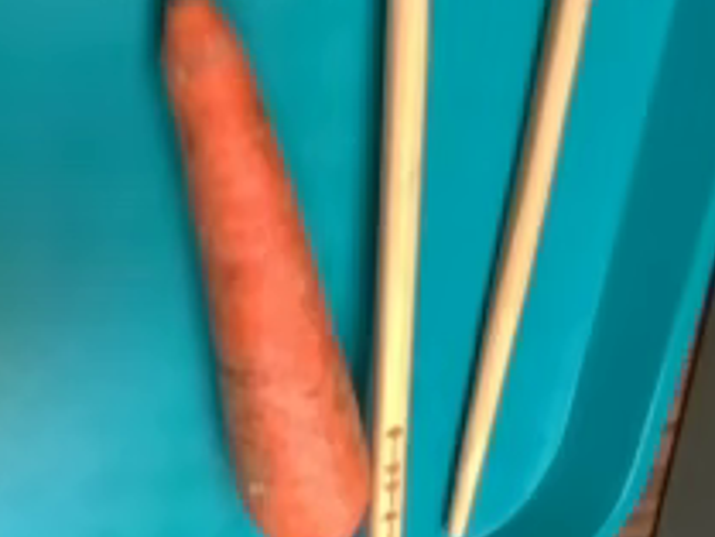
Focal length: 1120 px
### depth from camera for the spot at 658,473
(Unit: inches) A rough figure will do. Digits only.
13

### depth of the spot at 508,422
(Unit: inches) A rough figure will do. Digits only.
11

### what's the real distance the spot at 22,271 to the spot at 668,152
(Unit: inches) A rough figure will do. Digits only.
6

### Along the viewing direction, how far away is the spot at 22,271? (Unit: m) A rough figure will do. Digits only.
0.22

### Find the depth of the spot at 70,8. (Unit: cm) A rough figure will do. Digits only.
20

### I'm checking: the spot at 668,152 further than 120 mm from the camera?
Yes.

